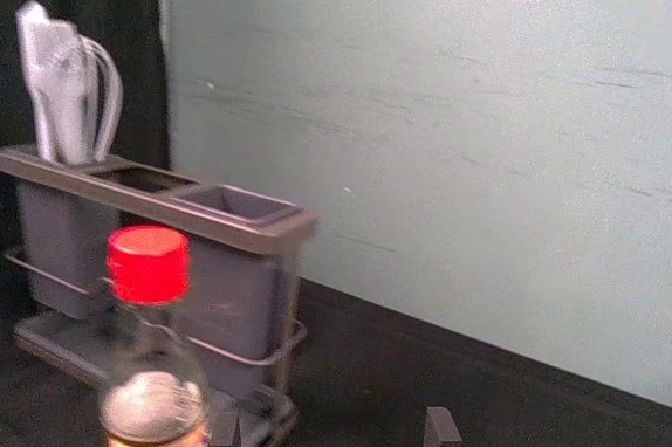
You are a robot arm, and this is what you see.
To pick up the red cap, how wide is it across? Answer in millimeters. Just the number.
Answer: 31
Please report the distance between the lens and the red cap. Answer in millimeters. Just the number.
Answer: 172
